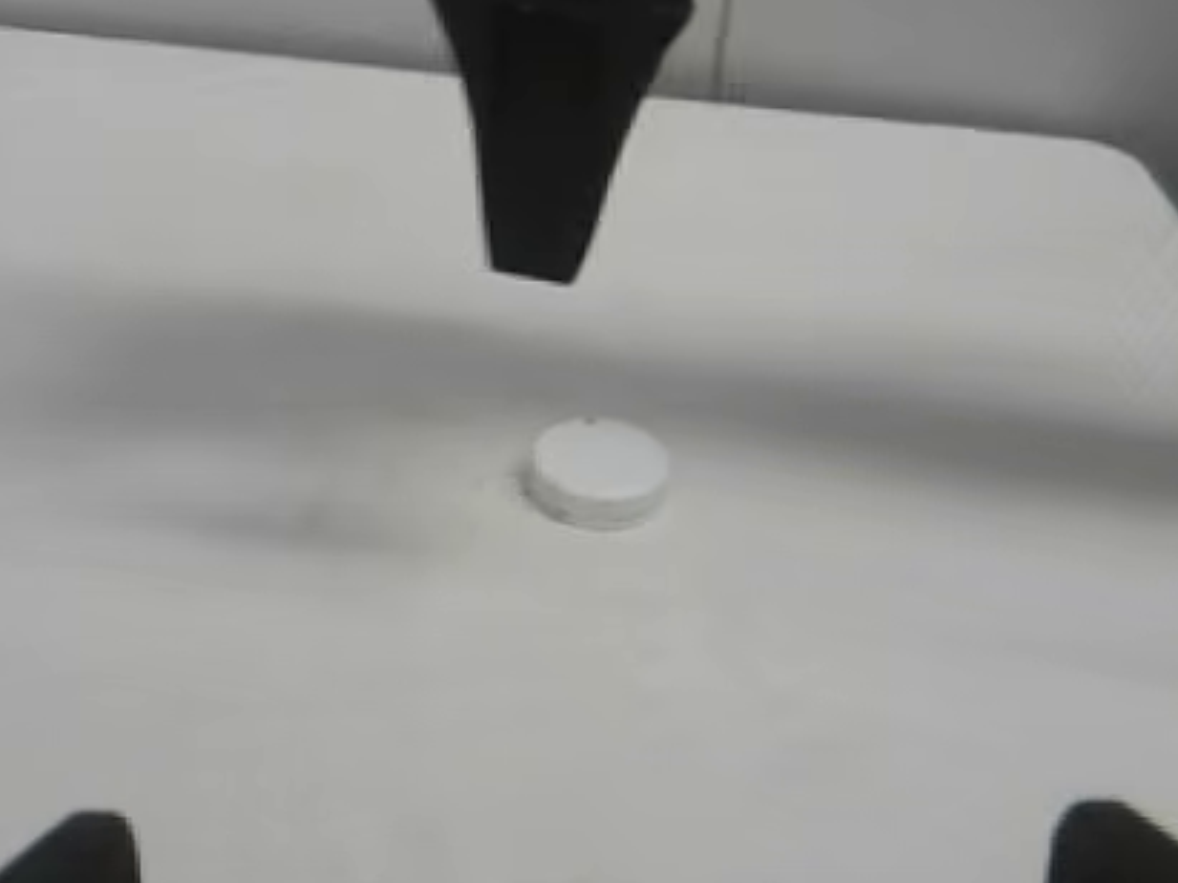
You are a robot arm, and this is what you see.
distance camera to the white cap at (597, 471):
16.4 inches
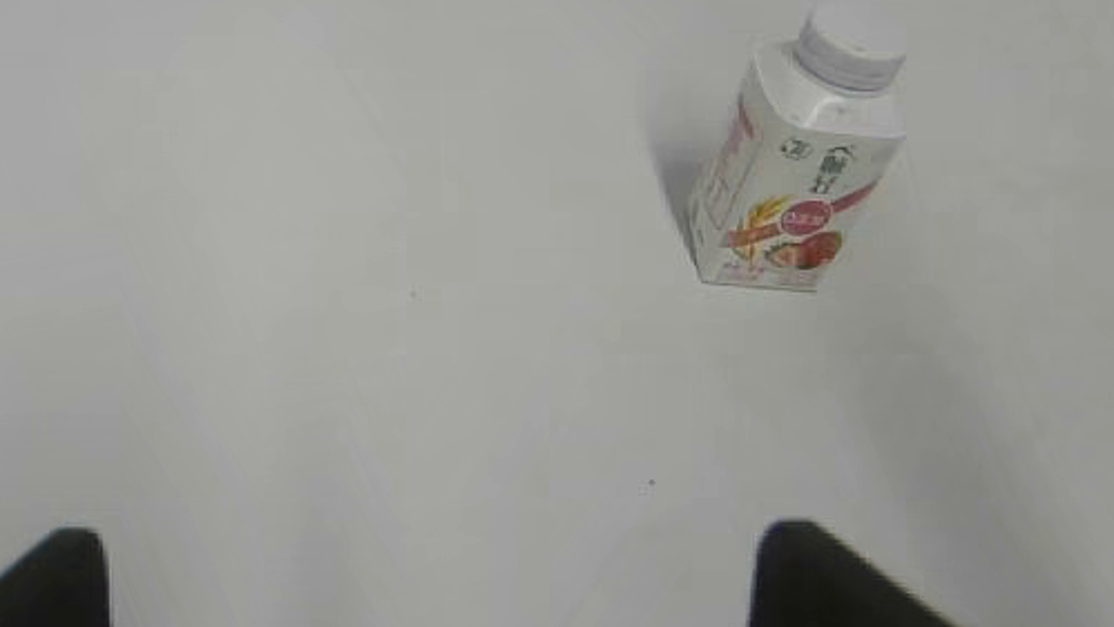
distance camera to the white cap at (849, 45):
16.5 inches
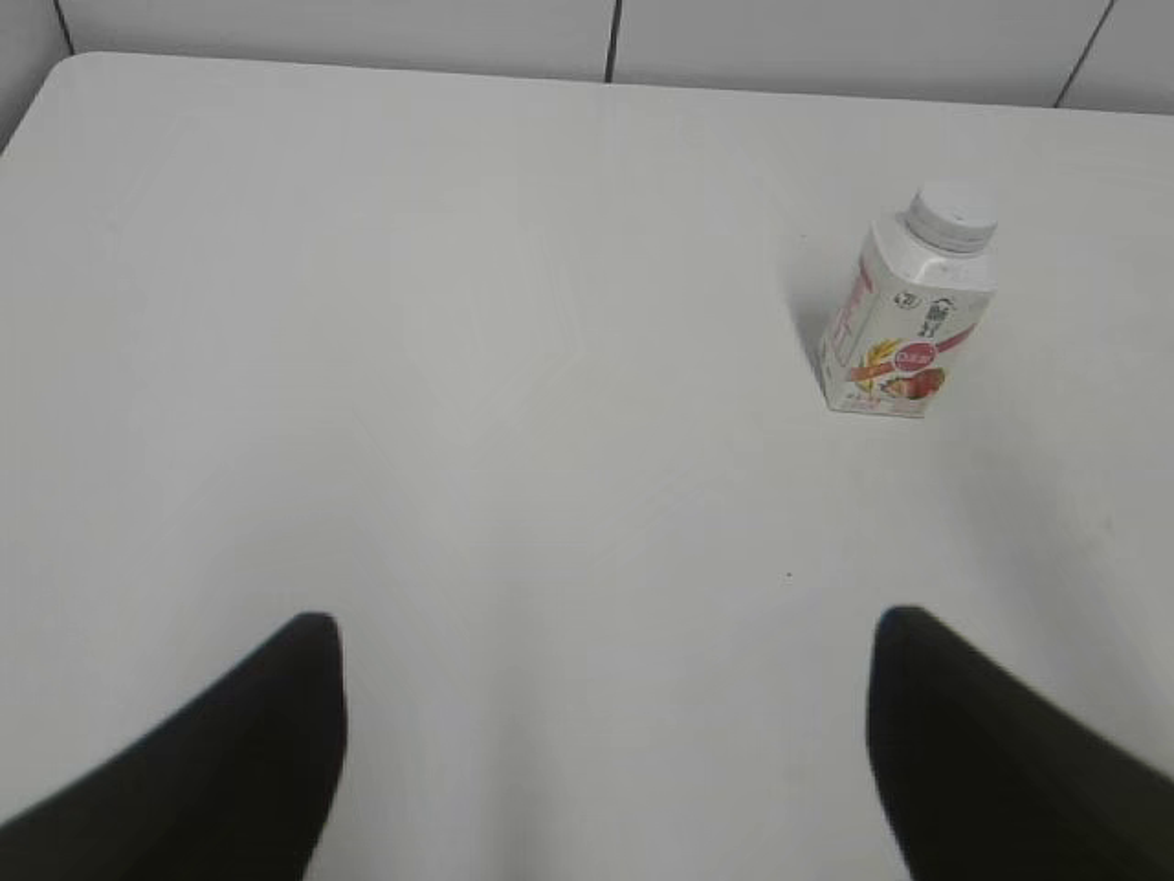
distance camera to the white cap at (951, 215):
16.5 inches
